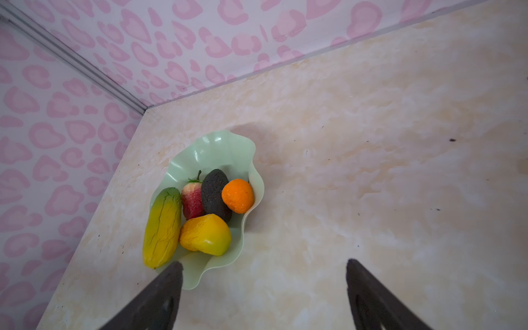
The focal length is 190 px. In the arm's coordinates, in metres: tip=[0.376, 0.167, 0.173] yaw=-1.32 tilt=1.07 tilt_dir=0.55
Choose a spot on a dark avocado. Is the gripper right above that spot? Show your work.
Dark avocado: pixel (215, 194)
Where the gripper would land: (327, 274)
Gap right in the picture: about -0.143 m
Gap up in the picture: about 0.106 m
Picture right, in the arm's axes = (cos(yaw), sin(yaw)) = (cos(-1.32), sin(-1.32)) = (0.248, -0.969)
Picture up, in the arm's axes = (-sin(yaw), cos(yaw)) = (0.969, 0.248)
Move = gap right * picture right + gap up * picture up = -0.143 * (0.248, -0.969) + 0.106 * (0.969, 0.248) = (0.067, 0.165) m
Goal = tip + move = (0.376, 0.167) + (0.067, 0.165) = (0.443, 0.332) m
Distance to move = sqrt(0.067^2 + 0.165^2) = 0.178 m
Lined up (within 0.02 m)? 0.178 >= 0.02, so no
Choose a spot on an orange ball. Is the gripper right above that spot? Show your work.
Orange ball: pixel (237, 195)
Where the gripper would land: (327, 274)
Gap right in the picture: about -0.098 m
Gap up in the picture: about 0.093 m
Picture right, in the arm's axes = (cos(yaw), sin(yaw)) = (cos(-1.32), sin(-1.32)) = (0.248, -0.969)
Picture up, in the arm's axes = (-sin(yaw), cos(yaw)) = (0.969, 0.248)
Move = gap right * picture right + gap up * picture up = -0.098 * (0.248, -0.969) + 0.093 * (0.969, 0.248) = (0.066, 0.118) m
Goal = tip + move = (0.376, 0.167) + (0.066, 0.118) = (0.442, 0.285) m
Distance to move = sqrt(0.066^2 + 0.118^2) = 0.135 m
Lined up (within 0.02 m)? 0.135 >= 0.02, so no
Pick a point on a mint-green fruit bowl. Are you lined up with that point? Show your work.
Mint-green fruit bowl: pixel (228, 149)
Where the gripper would land: (327, 274)
Gap right in the picture: about -0.127 m
Gap up in the picture: about 0.184 m
Picture right, in the arm's axes = (cos(yaw), sin(yaw)) = (cos(-1.32), sin(-1.32)) = (0.248, -0.969)
Picture up, in the arm's axes = (-sin(yaw), cos(yaw)) = (0.969, 0.248)
Move = gap right * picture right + gap up * picture up = -0.127 * (0.248, -0.969) + 0.184 * (0.969, 0.248) = (0.147, 0.169) m
Goal = tip + move = (0.376, 0.167) + (0.147, 0.169) = (0.523, 0.336) m
Distance to move = sqrt(0.147^2 + 0.169^2) = 0.224 m
Lined up (within 0.02 m)? 0.224 >= 0.02, so no
